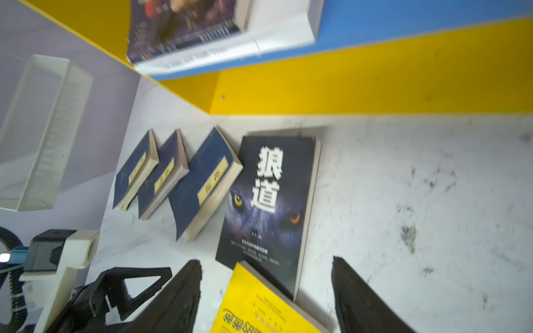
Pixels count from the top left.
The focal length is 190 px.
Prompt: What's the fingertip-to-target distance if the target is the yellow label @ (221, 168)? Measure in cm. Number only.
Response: 25.6

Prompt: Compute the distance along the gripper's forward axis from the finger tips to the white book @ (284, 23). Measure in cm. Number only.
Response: 11.9

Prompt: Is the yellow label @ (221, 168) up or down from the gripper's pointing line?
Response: down

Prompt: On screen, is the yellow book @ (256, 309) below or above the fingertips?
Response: Below.

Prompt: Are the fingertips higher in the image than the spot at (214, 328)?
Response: Yes.

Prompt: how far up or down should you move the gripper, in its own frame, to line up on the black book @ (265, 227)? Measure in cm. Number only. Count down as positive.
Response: 12.3

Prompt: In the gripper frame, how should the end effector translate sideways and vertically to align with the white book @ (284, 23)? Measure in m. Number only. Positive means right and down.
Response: 0.019, -0.113

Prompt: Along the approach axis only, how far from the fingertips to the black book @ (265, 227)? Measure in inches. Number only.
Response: 5.9

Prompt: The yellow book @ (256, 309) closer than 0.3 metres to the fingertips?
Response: Yes.

